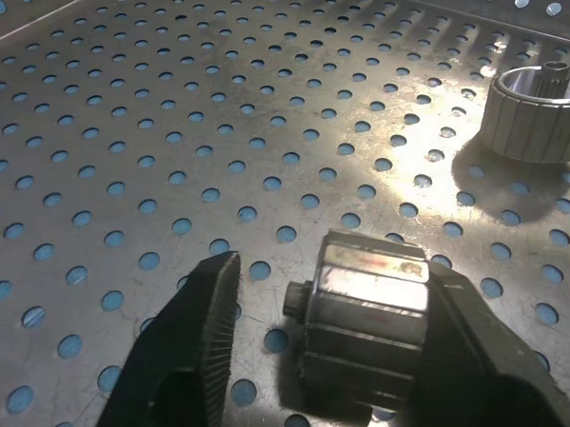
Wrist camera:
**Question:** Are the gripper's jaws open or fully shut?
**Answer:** Open

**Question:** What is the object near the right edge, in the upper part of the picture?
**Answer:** It is a round, ridged metal part with a small knob-like piece on top.

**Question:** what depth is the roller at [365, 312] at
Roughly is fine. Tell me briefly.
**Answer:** 81 millimetres from the camera.

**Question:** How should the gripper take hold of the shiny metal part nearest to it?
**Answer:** Grip it by its opposite sides

